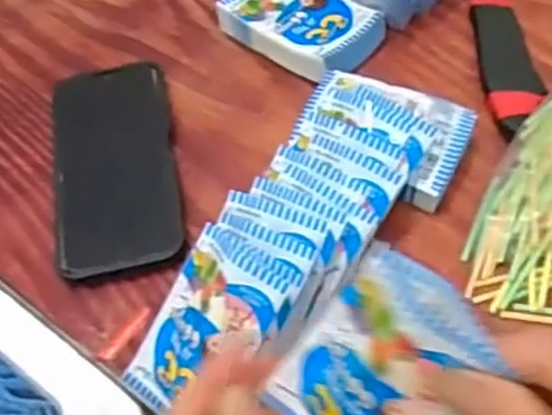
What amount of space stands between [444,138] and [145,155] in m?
0.196

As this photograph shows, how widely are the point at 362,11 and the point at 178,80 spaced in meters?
0.142

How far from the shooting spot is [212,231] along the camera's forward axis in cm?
40.7

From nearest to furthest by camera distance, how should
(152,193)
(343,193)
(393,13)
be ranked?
1. (343,193)
2. (152,193)
3. (393,13)

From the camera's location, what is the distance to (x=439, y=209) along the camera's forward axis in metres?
0.465

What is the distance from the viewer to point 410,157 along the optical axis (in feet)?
1.460

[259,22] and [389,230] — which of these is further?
[259,22]

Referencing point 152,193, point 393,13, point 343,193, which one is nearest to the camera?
point 343,193

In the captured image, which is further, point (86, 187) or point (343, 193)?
point (86, 187)

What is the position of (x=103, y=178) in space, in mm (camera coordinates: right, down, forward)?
(-112, -19, 492)

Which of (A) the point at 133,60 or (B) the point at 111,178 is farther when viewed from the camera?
(A) the point at 133,60

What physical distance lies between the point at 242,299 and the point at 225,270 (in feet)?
0.057

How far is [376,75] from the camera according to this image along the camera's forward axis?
0.540 metres

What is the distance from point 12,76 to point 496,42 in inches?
14.04

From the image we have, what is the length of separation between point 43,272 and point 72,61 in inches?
7.29

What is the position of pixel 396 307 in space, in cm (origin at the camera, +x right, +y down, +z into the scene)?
(3.9, 3.3, 24.3)

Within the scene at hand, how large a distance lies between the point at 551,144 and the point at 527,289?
96 mm

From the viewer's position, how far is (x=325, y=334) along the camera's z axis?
279 mm

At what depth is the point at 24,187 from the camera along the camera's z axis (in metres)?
0.514

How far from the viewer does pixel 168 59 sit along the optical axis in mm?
551

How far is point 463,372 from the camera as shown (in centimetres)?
24.3

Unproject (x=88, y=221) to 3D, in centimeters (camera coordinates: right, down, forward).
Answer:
(-11.8, 0.9, 47.3)
